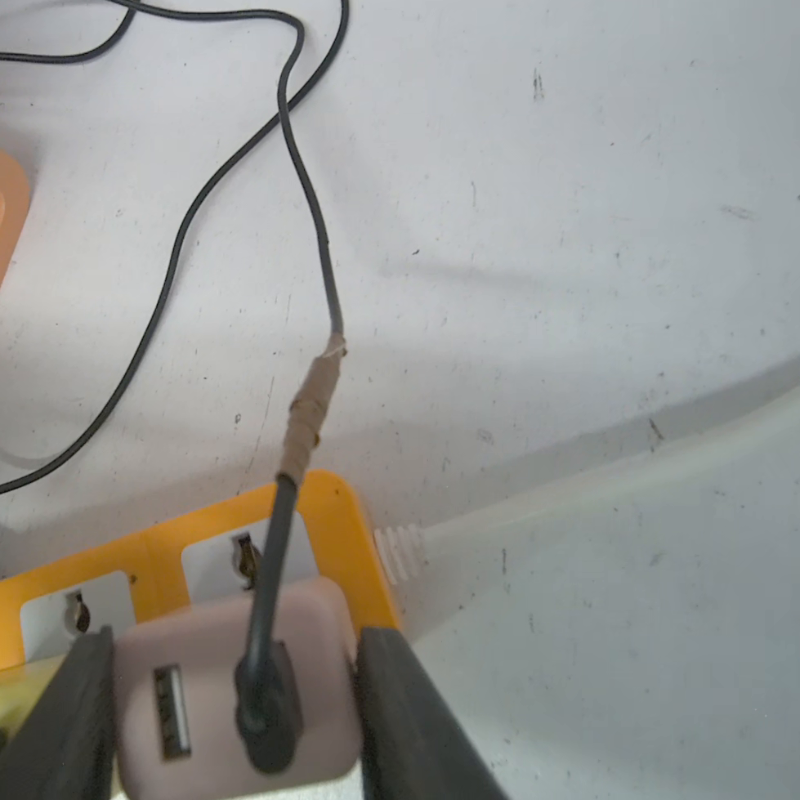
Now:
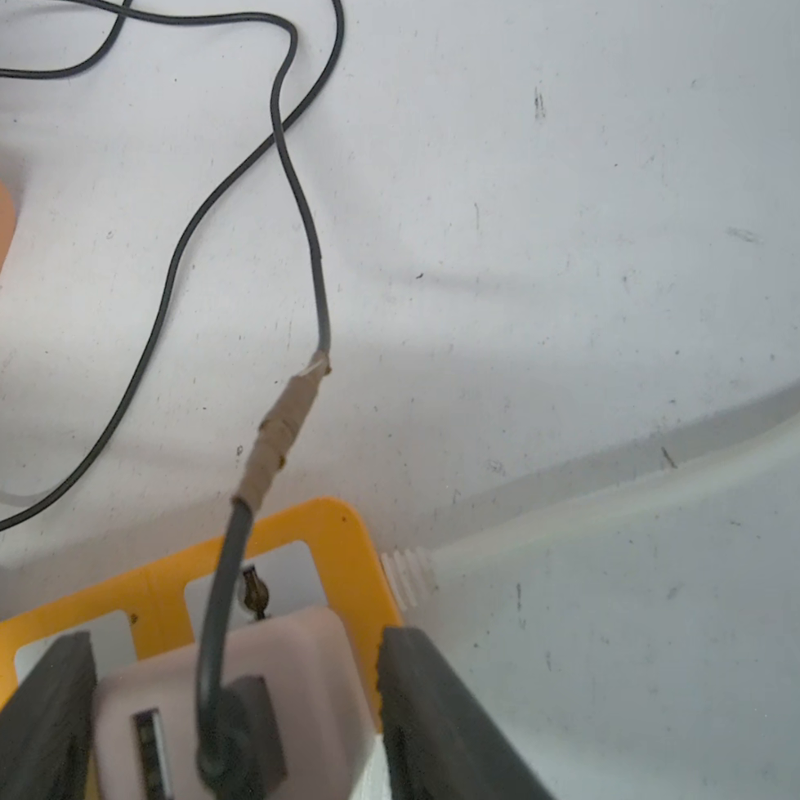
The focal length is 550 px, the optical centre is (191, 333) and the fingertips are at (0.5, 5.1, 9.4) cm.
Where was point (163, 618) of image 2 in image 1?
[160, 580]
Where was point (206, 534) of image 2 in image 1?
[205, 501]
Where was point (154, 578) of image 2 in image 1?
[154, 542]
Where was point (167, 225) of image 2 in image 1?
[174, 204]
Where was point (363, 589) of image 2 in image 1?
[354, 562]
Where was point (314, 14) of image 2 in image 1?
out of view
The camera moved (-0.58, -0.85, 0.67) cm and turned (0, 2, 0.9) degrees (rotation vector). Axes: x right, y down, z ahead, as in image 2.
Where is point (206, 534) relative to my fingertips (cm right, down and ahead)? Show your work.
Match in image 1: (205, 501)
Lens distortion: small
With the camera's turn undone = (205, 501) rotated by (0, -2, -0.9) degrees = (188, 501)
Shift in y = 501 - 534 = -33 px
Pixels from centre = 501 - 333 = 168 px
Depth = (focal length × move down - pixels from centre × move ahead) / shift = (550 × (-0.85) - 168 × 0.67) / (-33) = (-467.5 - 112.56) / (-33) = -580.06 / (-33) = 17.6 cm
Right of the camera ≈ 0.5 cm
Down from the camera ≈ 6.0 cm
Offset = (right, down, depth) - fingertips = (0.5, 6.0, 17.6) - (0.5, 5.1, 9.4) = (0.0, 0.9, 8.2) cm
Between the fingers? no
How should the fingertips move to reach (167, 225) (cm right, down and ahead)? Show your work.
Match in image 1: (174, 204)
Lens distortion: small, but non-square pixels can throw off triangulation
Estimated depth ≈ 20.2 cm
Right of the camera ≈ -0.9 cm
Down from the camera ≈ -3.7 cm
Offset = (right, down, depth) - fingertips = (-0.9, -3.7, 20.2) - (0.5, 5.1, 9.4) = (-1.4, -8.8, 10.8) cm
Between the fingers? no
